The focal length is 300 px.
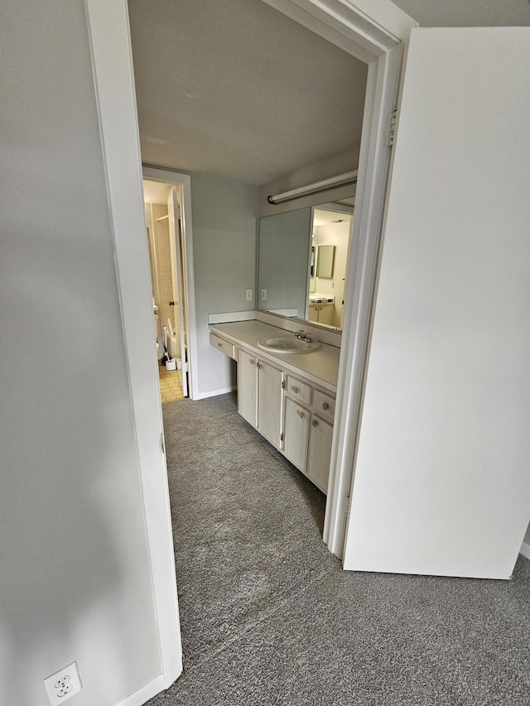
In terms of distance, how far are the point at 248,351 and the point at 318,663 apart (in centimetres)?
179

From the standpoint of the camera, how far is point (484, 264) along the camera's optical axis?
107 centimetres

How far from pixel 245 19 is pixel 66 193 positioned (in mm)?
993

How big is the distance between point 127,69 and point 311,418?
1.65 metres

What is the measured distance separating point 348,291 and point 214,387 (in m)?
2.43

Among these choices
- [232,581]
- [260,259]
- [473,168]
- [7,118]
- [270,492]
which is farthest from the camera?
[260,259]

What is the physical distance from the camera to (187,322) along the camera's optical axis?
305 centimetres

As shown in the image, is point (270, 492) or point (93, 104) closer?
point (93, 104)

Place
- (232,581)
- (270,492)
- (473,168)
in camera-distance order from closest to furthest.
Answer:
(473,168) → (232,581) → (270,492)

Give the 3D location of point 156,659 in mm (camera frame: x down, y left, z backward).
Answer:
(1062, 378, -1024)

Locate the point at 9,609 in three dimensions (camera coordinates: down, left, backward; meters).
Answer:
(0.62, 0.62, -0.71)

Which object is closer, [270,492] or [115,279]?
[115,279]

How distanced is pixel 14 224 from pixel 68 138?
0.21 m

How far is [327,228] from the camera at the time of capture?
7.56 ft

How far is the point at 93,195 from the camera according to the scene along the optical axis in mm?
654

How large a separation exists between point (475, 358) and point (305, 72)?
1420 millimetres

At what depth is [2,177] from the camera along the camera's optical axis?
559 millimetres

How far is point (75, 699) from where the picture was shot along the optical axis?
869 millimetres

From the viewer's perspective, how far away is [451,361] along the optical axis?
3.84 ft

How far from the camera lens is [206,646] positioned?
118cm

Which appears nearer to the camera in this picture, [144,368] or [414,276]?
[144,368]

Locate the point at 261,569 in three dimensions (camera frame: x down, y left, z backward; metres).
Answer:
(1.10, 0.02, -1.50)

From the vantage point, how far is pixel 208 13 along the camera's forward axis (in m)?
1.02
